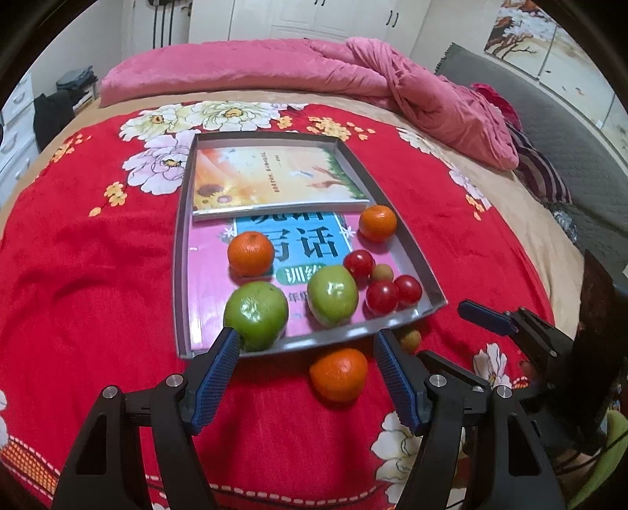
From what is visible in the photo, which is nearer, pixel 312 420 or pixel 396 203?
pixel 312 420

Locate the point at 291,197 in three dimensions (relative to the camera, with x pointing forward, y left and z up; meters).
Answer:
(0.260, 0.020, 0.079)

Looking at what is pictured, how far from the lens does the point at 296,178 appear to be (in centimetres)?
28.9

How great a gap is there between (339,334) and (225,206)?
6.46 inches

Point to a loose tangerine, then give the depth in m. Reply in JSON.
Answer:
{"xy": [338, 375], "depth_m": 0.153}

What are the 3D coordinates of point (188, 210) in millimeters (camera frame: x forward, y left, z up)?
(220, 123, 59)

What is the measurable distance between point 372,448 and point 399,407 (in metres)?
0.117

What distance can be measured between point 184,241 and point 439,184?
41.2cm

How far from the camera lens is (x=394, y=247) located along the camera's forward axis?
26.3 centimetres

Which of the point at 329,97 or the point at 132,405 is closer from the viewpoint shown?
the point at 132,405

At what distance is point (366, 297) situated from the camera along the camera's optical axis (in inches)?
7.95

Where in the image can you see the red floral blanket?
(98, 255)

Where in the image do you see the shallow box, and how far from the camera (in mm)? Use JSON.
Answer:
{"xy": [416, 255], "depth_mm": 235}

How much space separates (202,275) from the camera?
0.195 metres

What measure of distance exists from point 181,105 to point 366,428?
58.0 centimetres

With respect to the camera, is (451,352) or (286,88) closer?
(451,352)

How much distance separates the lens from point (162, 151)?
10.85 inches

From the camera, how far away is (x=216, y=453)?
123 millimetres

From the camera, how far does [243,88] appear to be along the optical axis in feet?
1.681

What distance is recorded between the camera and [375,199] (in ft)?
0.952
